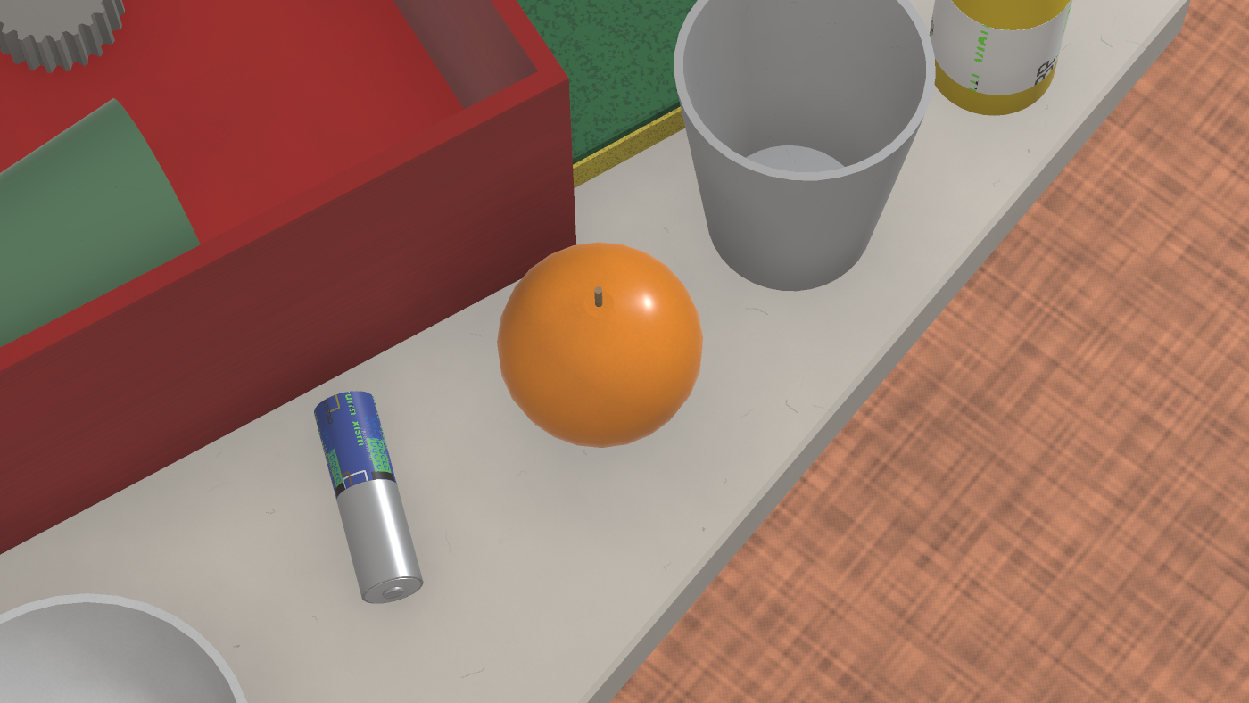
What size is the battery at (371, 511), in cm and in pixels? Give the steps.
Physical size ≈ 7.3 cm
Endpoints: (341, 393), (395, 601)
Size in the image = √((395 - 341)² + (601 - 393)²) = 215 px
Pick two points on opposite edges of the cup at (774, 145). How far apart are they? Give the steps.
Physical size ≈ 7.2 cm
Endpoints: (690, 145), (911, 145)
Size in the image = 911 - 690 = 221 px
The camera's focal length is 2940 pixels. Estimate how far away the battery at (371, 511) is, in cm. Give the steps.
Distance = focal length × physical size / size in the image = 2940 × 7.3 / 215 = 99.8 cm
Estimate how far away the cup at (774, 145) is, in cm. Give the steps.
Distance = focal length × physical size / size in the image = 2940 × 7.2 / 221 = 95.8 cm
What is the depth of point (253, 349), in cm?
96.8
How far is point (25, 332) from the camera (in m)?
0.97
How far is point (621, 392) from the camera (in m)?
0.96
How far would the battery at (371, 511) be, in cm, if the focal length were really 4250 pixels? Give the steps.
Distance = focal length × physical size / size in the image = 4250 × 7.3 / 215 = 144.3 cm
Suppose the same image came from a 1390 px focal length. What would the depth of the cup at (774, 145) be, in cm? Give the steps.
Distance = focal length × physical size / size in the image = 1390 × 7.2 / 221 = 45.3 cm
